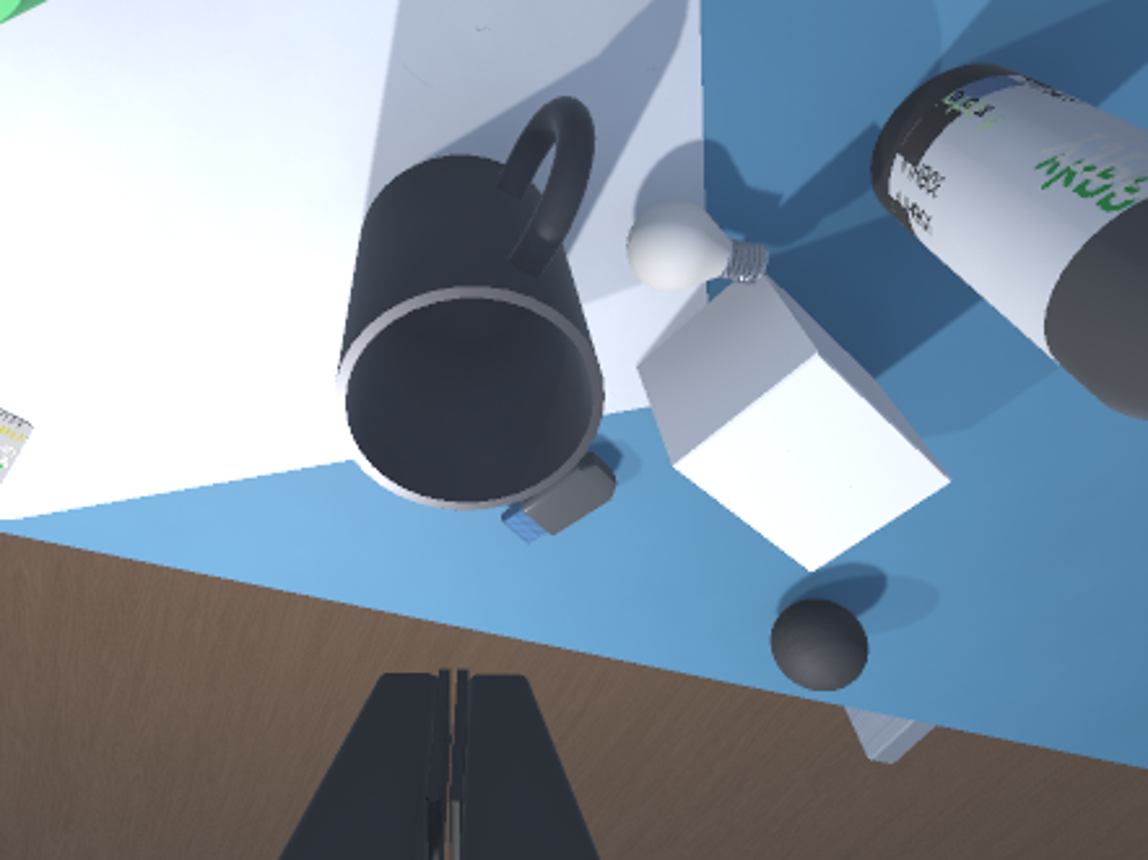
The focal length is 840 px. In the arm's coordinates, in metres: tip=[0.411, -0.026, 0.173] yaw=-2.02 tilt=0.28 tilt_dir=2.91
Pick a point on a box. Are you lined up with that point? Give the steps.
Box: pixel (785, 424)
Spot straight below the gripper: (440, 174)
Gap right in the image ≈ 0.108 m
Gap up in the image ≈ -0.063 m
Image right, in the arm's axes = (cos(yaw), sin(yaw)) = (cos(-2.02), sin(-2.02)) = (-0.434, -0.901)
Image up, in the arm's axes = (-sin(yaw), cos(yaw)) = (0.901, -0.434)
Move = gap right × image right + gap up × image up = 0.108 × (-0.434, -0.901) + (-0.063) × (0.901, -0.434) = (-0.104, -0.070) m
Goal = tip + move = (0.411, -0.026) + (-0.104, -0.070) = (0.307, -0.096) m
Length of the move = √((-0.104)² + (-0.070)²) = 0.125 m
Lined up (within 0.02 m)? 0.125 ≥ 0.02, so no
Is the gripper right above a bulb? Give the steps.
Bulb: pixel (689, 248)
Spot straight below the gripper: (440, 174)
Gap right in the image ≈ 0.079 m
Gap up in the image ≈ -0.017 m
Image right, in the arm's axes = (cos(yaw), sin(yaw)) = (cos(-2.02), sin(-2.02)) = (-0.434, -0.901)
Image up, in the arm's axes = (-sin(yaw), cos(yaw)) = (0.901, -0.434)
Move = gap right × image right + gap up × image up = 0.079 × (-0.434, -0.901) + (-0.017) × (0.901, -0.434) = (-0.050, -0.064) m
Goal = tip + move = (0.411, -0.026) + (-0.050, -0.064) = (0.361, -0.090) m
Length of the move = √((-0.050)² + (-0.064)²) = 0.081 m
Lined up (within 0.02 m)? 0.081 ≥ 0.02, so no
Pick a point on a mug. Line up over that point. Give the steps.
Mug: pixel (474, 365)
Spot straight below the gripper: (440, 174)
Gap right in the image ≈ 0.011 m
Gap up in the image ≈ -0.064 m
Image right, in the arm's axes = (cos(yaw), sin(yaw)) = (cos(-2.02), sin(-2.02)) = (-0.434, -0.901)
Image up, in the arm's axes = (-sin(yaw), cos(yaw)) = (0.901, -0.434)
Move = gap right × image right + gap up × image up = 0.011 × (-0.434, -0.901) + (-0.064) × (0.901, -0.434) = (-0.062, 0.018) m
Goal = tip + move = (0.411, -0.026) + (-0.062, 0.018) = (0.349, -0.008) m
Length of the move = √((-0.062)² + 0.018²) = 0.065 m
Already lined up (within 0.02 m)? 0.065 ≥ 0.02, so no
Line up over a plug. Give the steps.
Plug: pixel (562, 500)
Spot straight below the gripper: (440, 174)
Gap right in the image ≈ 0.047 m
Gap up in the image ≈ -0.135 m
Image right, in the arm's axes = (cos(yaw), sin(yaw)) = (cos(-2.02), sin(-2.02)) = (-0.434, -0.901)
Image up, in the arm's axes = (-sin(yaw), cos(yaw)) = (0.901, -0.434)
Move = gap right × image right + gap up × image up = 0.047 × (-0.434, -0.901) + (-0.135) × (0.901, -0.434) = (-0.142, 0.016) m
Goal = tip + move = (0.411, -0.026) + (-0.142, 0.016) = (0.269, -0.010) m
Length of the move = √((-0.142)² + 0.016²) = 0.143 m
Already lined up (within 0.02 m)? 0.143 ≥ 0.02, so no
